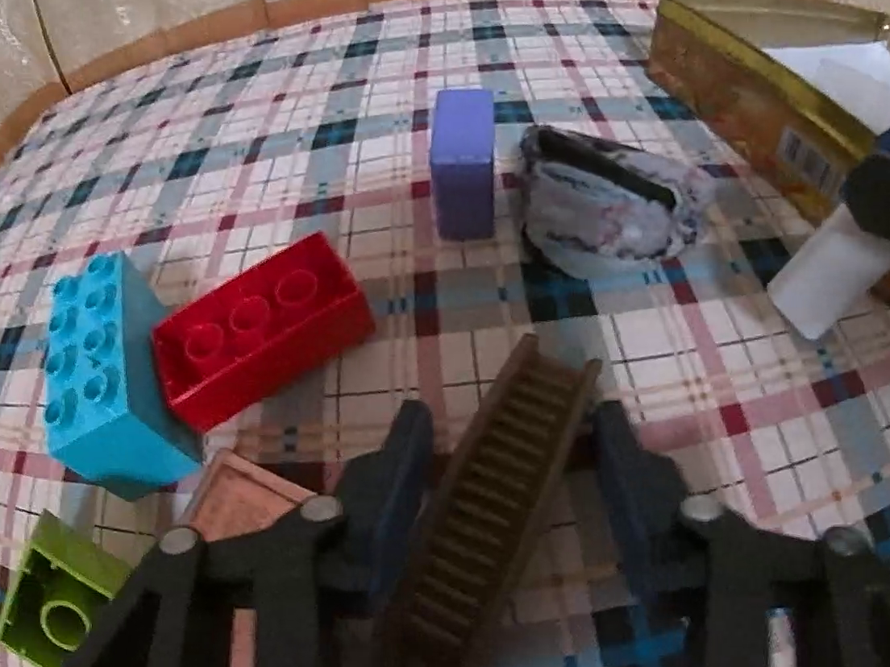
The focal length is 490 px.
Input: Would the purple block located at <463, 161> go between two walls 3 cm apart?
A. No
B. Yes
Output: B
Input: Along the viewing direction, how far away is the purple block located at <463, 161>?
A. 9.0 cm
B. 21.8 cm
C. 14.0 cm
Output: C
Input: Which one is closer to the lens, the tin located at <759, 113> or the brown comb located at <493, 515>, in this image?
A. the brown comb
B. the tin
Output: A
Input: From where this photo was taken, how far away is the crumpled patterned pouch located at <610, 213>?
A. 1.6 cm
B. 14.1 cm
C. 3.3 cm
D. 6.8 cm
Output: B
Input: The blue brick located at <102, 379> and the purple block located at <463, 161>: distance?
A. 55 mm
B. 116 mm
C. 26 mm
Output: B
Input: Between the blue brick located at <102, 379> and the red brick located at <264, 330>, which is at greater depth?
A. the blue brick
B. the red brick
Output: B
